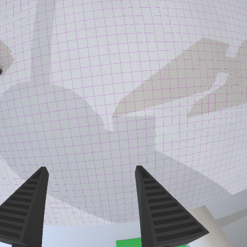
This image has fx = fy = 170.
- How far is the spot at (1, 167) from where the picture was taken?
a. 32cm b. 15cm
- b
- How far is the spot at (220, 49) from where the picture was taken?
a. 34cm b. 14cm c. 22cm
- b
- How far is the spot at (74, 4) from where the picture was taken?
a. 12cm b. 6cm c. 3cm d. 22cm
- a
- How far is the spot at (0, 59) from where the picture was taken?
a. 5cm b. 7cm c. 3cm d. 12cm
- d
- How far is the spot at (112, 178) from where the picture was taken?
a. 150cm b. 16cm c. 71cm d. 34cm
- b
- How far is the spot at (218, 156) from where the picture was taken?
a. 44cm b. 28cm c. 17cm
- c
